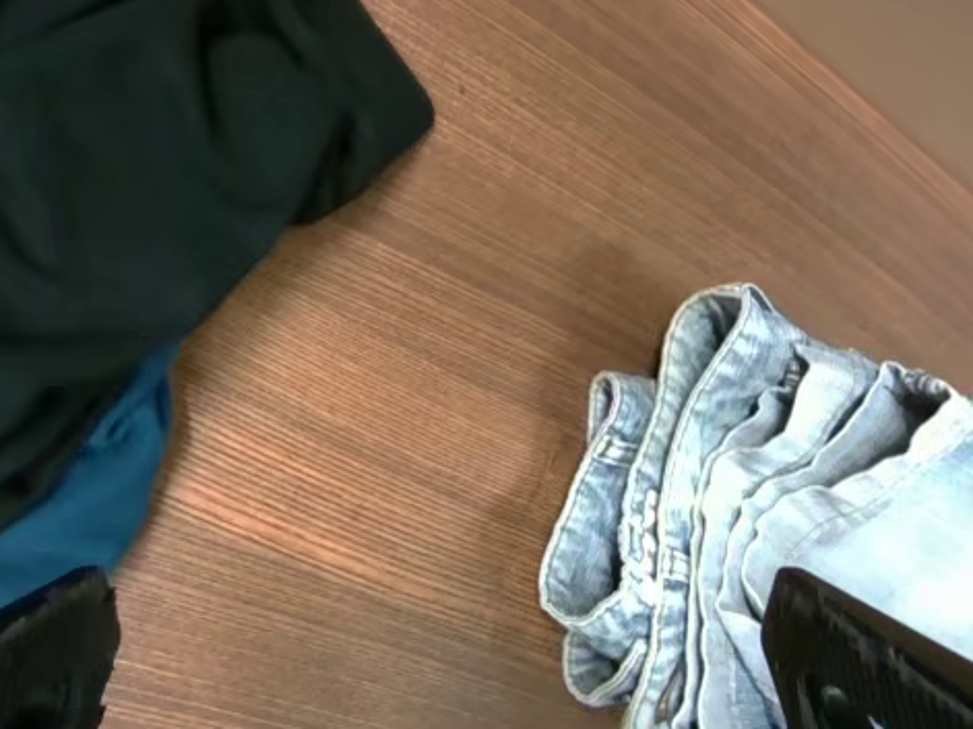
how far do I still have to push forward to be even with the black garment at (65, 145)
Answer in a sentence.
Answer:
The black garment at (65, 145) lies ahead of the gripper tips, along the gripper axis, by 0.124m.
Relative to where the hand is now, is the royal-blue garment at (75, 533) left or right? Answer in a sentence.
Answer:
To reach the royal-blue garment at (75, 533), the hand has to go left.
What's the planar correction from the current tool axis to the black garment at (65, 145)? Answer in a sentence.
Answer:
You point straight at the black garment at (65, 145) after moving 0.107m to the left and 0.045m up.
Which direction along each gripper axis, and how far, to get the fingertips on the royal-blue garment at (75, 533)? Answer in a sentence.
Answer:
The fingertips will meet the royal-blue garment at (75, 533) after a gripper-frame move of 0.121m to the left, 0.074m down and 0.100m forward.
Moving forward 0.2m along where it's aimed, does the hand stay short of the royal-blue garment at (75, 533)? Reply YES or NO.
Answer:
NO
